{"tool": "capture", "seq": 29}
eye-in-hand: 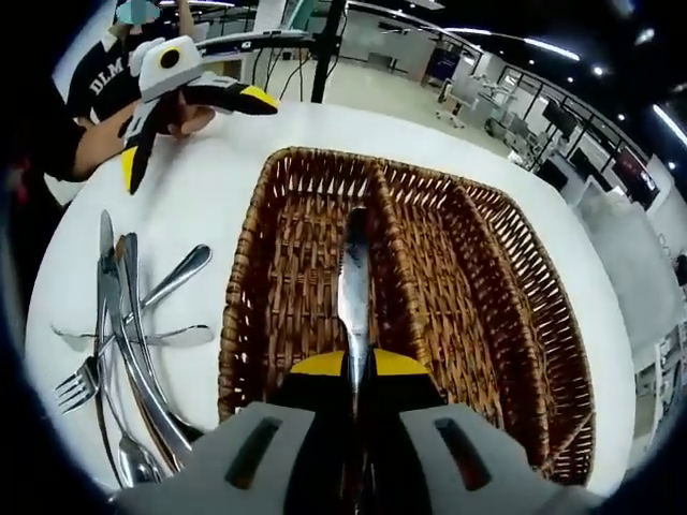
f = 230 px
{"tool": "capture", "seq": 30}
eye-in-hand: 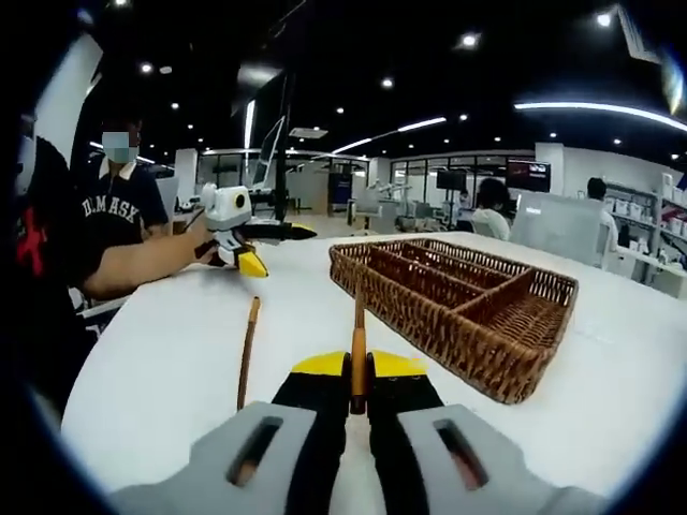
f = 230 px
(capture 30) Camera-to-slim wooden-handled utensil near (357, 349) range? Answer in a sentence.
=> The distance from the camera to the slim wooden-handled utensil near (357, 349) is 12.0 centimetres.
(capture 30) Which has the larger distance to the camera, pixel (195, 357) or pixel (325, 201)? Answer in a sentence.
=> Comparing how far pixel (195, 357) and pixel (325, 201) are from the camera, the farther is pixel (325, 201).
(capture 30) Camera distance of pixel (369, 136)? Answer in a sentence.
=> The camera sees pixel (369, 136) at a depth of 490.3 centimetres.
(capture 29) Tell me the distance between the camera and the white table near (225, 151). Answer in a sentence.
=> Looking through the camera, the white table near (225, 151) is about 20.4 centimetres away.
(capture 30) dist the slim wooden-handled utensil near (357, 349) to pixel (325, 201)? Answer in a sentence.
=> The distance of the slim wooden-handled utensil near (357, 349) from pixel (325, 201) is about 532.2 centimetres.
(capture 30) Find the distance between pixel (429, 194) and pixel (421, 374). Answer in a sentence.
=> Pixel (429, 194) and pixel (421, 374) are 543.6 centimetres apart.
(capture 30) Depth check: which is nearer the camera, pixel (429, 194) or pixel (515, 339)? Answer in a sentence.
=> Comparing pixel (429, 194) and pixel (515, 339), the smaller distance from the camera belongs to pixel (515, 339).
